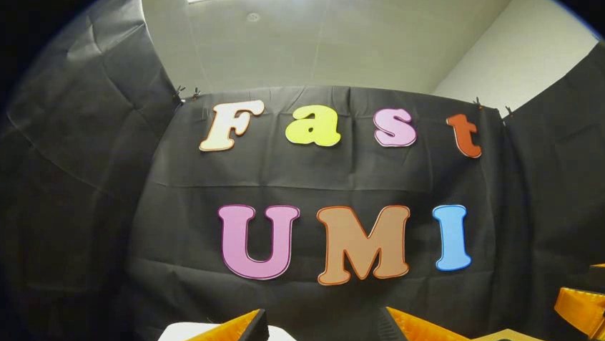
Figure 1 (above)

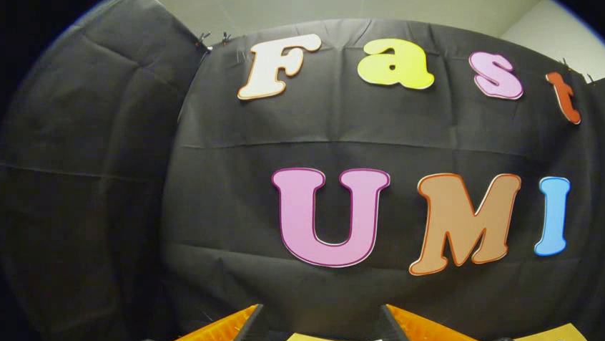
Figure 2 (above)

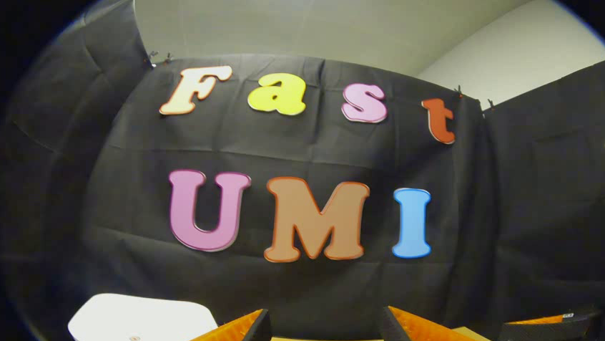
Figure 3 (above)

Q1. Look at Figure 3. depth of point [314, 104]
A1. 81.4cm

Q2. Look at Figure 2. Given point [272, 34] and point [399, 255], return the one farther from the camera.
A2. point [272, 34]

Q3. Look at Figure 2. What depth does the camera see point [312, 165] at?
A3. 55.7cm

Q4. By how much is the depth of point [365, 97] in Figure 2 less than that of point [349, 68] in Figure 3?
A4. 35.9cm

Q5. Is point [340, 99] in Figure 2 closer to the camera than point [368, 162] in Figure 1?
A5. yes

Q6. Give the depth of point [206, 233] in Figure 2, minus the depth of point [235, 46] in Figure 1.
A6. -117.2cm

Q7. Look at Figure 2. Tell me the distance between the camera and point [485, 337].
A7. 33.7cm

